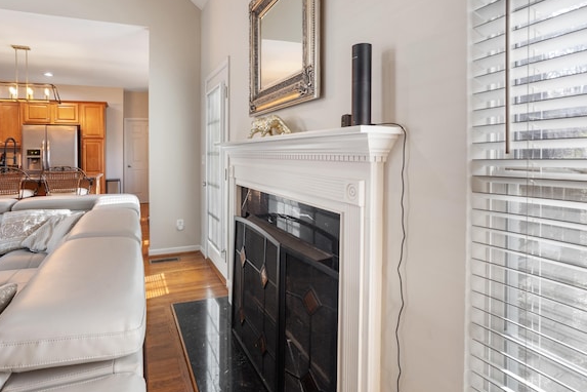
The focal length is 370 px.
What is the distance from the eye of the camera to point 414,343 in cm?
119

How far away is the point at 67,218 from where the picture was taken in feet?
8.66

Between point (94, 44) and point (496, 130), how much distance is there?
5179 mm

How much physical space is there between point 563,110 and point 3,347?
1331mm

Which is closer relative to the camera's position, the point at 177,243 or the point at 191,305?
the point at 191,305

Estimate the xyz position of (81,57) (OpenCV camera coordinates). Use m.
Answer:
(-3.12, -2.03, 5.34)

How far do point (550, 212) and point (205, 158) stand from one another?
12.7 ft

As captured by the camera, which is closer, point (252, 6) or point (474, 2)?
point (474, 2)

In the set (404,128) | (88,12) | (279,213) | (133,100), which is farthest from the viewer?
(133,100)

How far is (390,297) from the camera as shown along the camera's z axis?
1.29 meters

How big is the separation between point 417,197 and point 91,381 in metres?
0.99

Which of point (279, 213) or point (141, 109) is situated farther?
point (141, 109)

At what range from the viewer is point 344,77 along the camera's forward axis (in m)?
1.56

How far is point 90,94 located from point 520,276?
834cm

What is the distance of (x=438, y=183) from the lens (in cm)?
109

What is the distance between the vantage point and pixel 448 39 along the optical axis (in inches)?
41.3

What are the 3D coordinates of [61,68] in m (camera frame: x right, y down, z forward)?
(-3.80, -2.09, 5.95)

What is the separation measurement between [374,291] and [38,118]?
25.9 ft

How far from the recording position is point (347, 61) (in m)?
1.53

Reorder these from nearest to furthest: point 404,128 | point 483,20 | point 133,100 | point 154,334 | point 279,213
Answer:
point 483,20 → point 404,128 → point 279,213 → point 154,334 → point 133,100

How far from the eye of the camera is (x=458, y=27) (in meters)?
1.02

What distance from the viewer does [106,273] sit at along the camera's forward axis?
1.09m

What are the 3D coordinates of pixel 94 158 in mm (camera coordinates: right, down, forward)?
(-4022, -757, 7382)
